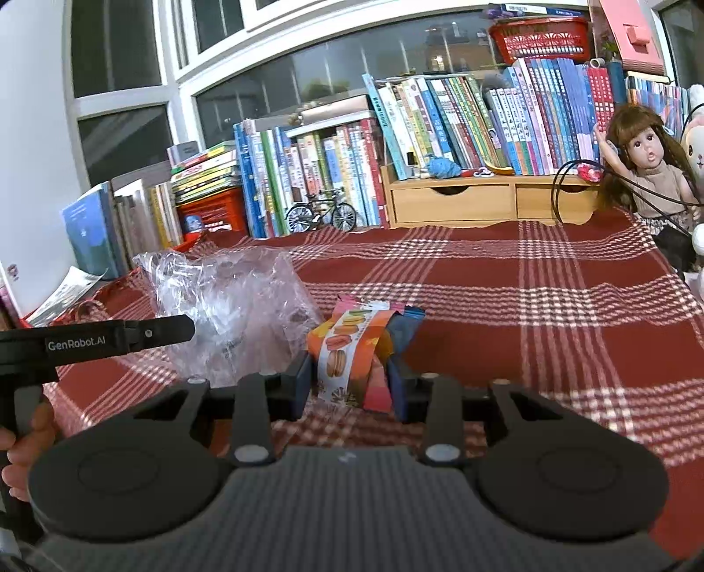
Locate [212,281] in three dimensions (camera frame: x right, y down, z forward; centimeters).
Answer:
(-8.7, 0.0, 19.9)

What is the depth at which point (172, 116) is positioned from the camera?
0.94 m

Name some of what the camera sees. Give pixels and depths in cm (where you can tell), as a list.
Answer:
- doll (647,172)
- red plaid tablecloth (550,317): 27.7 cm
- orange macaron snack wrapper (352,348): 13.1 cm

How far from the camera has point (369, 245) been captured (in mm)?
557

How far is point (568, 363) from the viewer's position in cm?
21.8

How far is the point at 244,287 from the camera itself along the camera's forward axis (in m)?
0.20

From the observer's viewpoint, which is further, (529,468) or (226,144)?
(226,144)

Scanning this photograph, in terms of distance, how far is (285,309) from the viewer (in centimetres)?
19.2

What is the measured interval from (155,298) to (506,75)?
0.65m

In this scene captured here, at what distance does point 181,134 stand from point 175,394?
3.921 feet

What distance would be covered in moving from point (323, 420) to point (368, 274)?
0.26 metres

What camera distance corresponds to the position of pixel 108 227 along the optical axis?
1.923ft

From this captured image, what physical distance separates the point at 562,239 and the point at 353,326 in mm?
447

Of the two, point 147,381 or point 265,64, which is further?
point 265,64

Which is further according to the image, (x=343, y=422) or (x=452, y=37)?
(x=452, y=37)

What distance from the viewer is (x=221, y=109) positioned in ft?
3.28

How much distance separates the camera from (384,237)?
581mm

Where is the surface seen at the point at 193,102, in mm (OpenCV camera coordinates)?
(-554, -641, 954)
